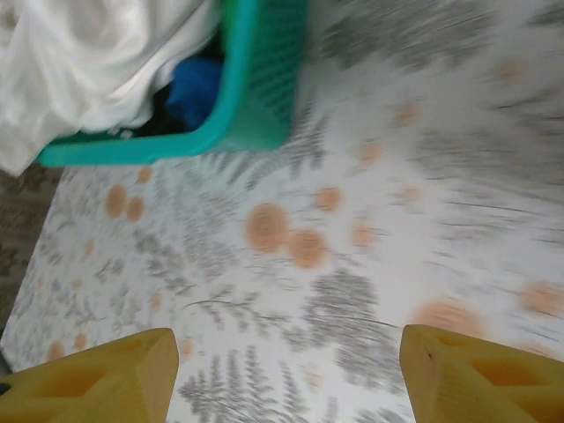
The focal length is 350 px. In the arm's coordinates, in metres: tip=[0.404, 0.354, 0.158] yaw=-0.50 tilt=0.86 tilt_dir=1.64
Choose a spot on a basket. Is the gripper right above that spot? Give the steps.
Basket: pixel (257, 98)
Spot straight below the gripper: (409, 316)
Error right in the picture ≈ -0.059 m
Error up in the picture ≈ 0.131 m
Picture right, in the arm's axes = (cos(yaw), sin(yaw)) = (cos(-0.50), sin(-0.50)) = (0.878, -0.479)
Picture up, in the arm's axes = (-sin(yaw), cos(yaw)) = (0.479, 0.878)
Move = error right × picture right + error up × picture up = -0.059 × (0.878, -0.479) + 0.131 × (0.479, 0.878) = (0.011, 0.143) m
Target = tip + move = (0.404, 0.354) + (0.011, 0.143) = (0.415, 0.497) m
Distance to move = √(0.011² + 0.143²) = 0.143 m
Lined up (within 0.02 m)? 0.143 ≥ 0.02, so no
